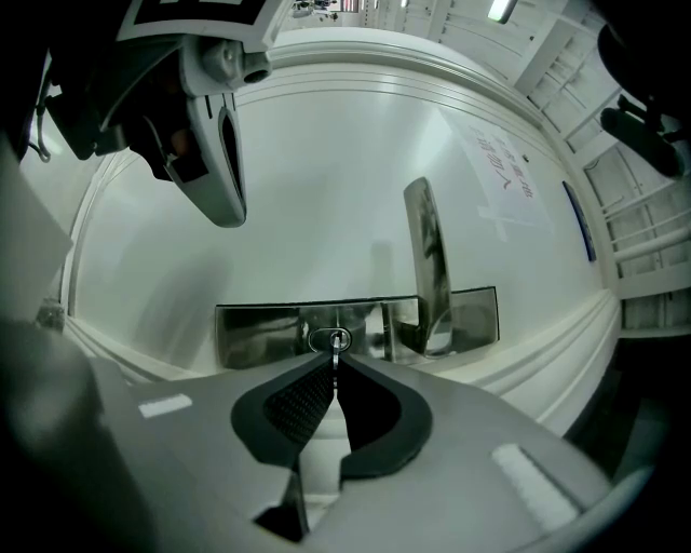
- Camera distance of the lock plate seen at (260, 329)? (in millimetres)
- Approximately 143 millimetres
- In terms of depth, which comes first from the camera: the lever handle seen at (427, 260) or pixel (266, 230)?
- The lever handle seen at (427, 260)
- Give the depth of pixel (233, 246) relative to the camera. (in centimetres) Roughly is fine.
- Approximately 17 centimetres
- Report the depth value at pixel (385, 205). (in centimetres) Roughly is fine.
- Approximately 18 centimetres
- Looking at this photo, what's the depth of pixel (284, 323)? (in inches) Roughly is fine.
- Approximately 6 inches
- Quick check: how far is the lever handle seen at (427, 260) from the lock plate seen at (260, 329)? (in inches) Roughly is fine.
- Approximately 6 inches
